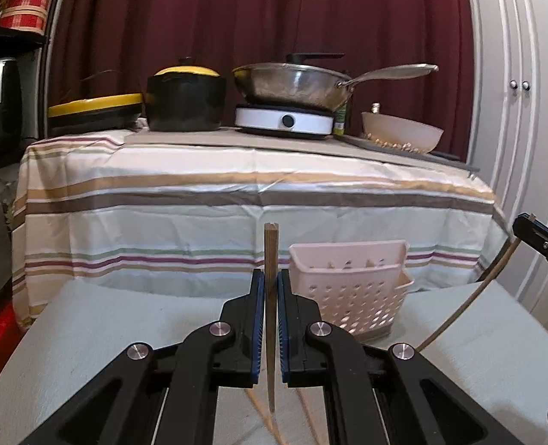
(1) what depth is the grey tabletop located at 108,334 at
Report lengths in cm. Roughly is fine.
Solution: approx. 31 centimetres
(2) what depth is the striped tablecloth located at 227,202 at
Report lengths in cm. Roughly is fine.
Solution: approx. 47 centimetres
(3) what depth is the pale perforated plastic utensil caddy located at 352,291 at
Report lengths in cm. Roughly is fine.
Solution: approx. 31 centimetres
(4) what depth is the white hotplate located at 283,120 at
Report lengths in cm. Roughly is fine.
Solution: approx. 54 centimetres
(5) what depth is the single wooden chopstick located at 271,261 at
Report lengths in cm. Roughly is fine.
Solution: approx. 12 centimetres
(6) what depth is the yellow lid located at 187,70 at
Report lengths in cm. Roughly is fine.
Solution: approx. 52 centimetres
